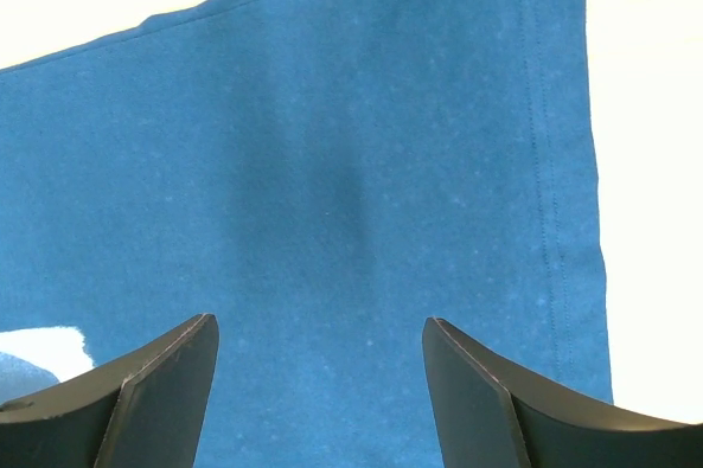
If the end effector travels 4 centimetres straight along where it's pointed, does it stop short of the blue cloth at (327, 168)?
yes
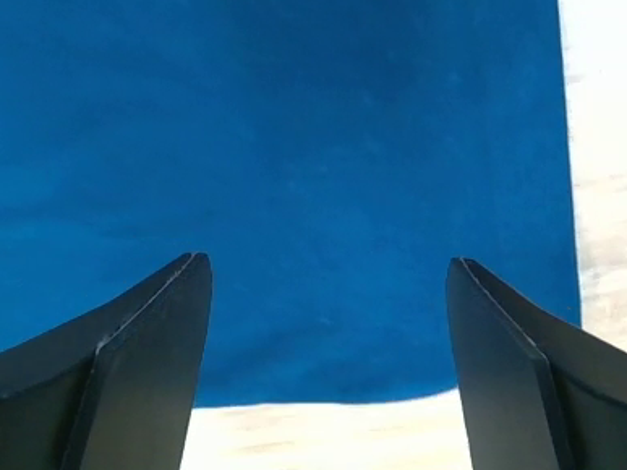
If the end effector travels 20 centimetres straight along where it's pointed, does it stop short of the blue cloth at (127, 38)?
no
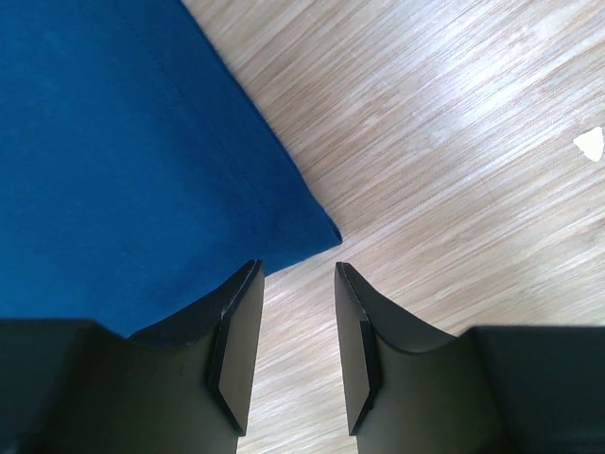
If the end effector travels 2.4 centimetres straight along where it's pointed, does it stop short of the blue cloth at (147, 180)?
yes
